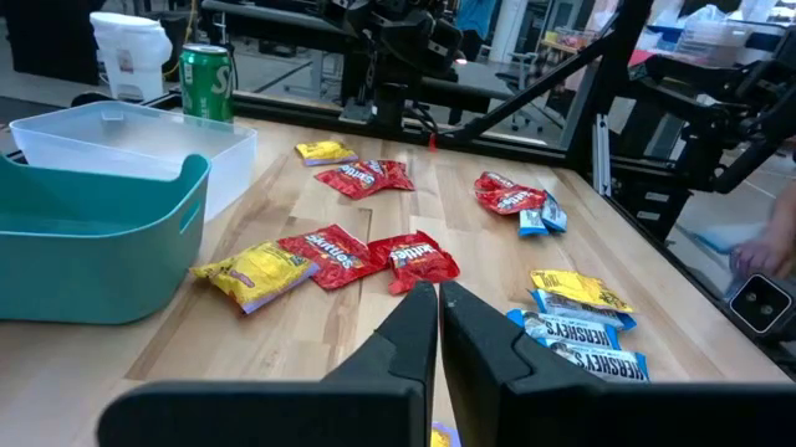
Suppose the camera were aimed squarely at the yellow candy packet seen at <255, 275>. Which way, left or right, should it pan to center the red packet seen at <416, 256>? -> right
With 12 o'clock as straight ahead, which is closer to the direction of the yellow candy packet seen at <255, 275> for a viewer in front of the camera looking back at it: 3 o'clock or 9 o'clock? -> 3 o'clock
